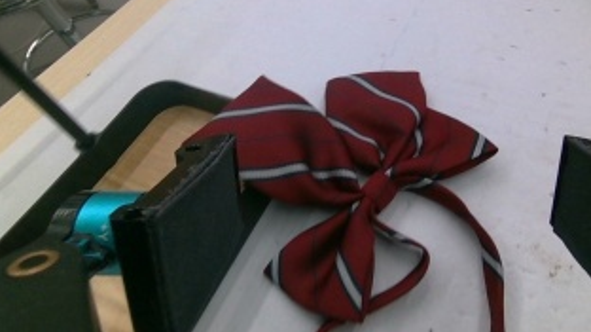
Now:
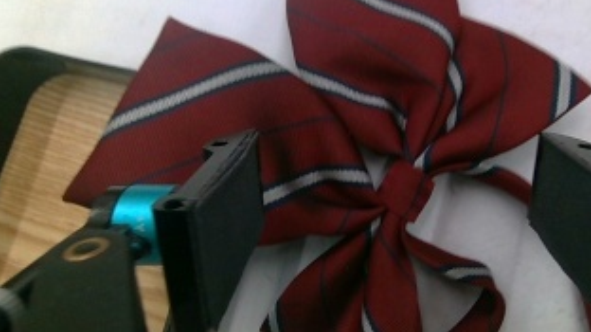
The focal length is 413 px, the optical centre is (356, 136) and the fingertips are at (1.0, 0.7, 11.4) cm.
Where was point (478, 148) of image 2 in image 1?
[424, 170]
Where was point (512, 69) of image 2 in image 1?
[452, 134]
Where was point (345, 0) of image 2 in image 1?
[362, 89]
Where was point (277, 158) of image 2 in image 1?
[303, 151]
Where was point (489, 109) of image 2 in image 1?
[434, 151]
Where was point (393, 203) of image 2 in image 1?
[368, 191]
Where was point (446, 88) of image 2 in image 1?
[411, 138]
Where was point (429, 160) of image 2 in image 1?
[394, 171]
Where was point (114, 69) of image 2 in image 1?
[220, 98]
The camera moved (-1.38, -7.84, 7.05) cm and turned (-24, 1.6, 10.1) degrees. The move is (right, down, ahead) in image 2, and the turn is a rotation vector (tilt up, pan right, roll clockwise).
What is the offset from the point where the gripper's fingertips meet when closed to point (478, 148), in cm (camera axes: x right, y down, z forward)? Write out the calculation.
Match in image 1: (424, 170)
Lens distortion: small
Without the rotation = (424, 170) rotated by (24, -1.6, -10.1) degrees = (405, -20)
Parallax in y = -20 − 148 = -168 px
Pixels from centre = -20 − 136 = -156 px
Depth = (focal length × move down − pixels from centre × move ahead) / parallax = (413 × (-7.84) − (-156) × 7.05) / (-168) = (-3237.92 − (-1099.8)) / (-168) = -2138.12 / (-168) = 12.7 cm
Right of the camera = (x − centre x) × depth / focal length = (478 − 356) × 12.7 / 413 = 3.8 cm
Down from the camera = (y − centre y) × depth / focal length = (148 − 136) × 12.7 / 413 = 0.4 cm
Offset = (right, down, depth) − fingertips = (3.8, 0.4, 12.7) − (1.0, 0.7, 11.4) = (2.8, -0.3, 1.3) cm
Between the fingers? maybe
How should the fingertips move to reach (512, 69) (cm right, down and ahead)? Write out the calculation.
Match in image 1: (452, 134)
Lens distortion: small
Without the rotation = (452, 134) rotated by (24, -1.6, -10.1) degrees = (431, -67)
Parallax in y = -67 − 69 = -136 px
Pixels from centre = -67 − 136 = -203 px
Depth = (focal length × move down − pixels from centre × move ahead) / parallax = (413 × (-7.84) − (-203) × 7.05) / (-136) = (-3237.92 − (-1431.15)) / (-136) = -1806.77 / (-136) = 13.3 cm
Right of the camera = (x − centre x) × depth / focal length = (512 − 356) × 13.3 / 413 = 5.0 cm
Down from the camera = (y − centre y) × depth / focal length = (69 − 136) × 13.3 / 413 = -2.2 cm
Offset = (right, down, depth) − fingertips = (5.0, -2.2, 13.3) − (1.0, 0.7, 11.4) = (4.0, -2.9, 1.9) cm
Between the fingers? no
